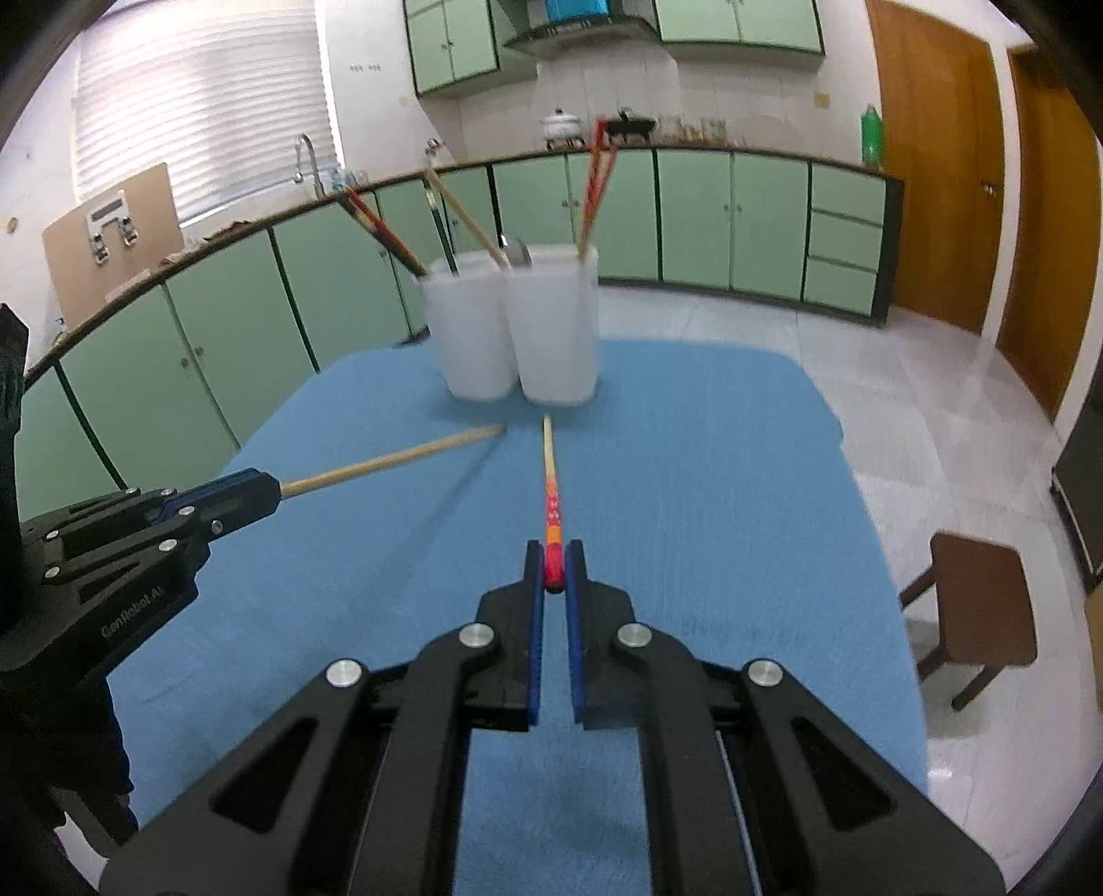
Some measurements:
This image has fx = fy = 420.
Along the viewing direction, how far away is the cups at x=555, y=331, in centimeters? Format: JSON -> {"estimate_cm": 31.8}
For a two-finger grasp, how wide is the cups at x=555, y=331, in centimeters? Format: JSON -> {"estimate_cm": 7.3}
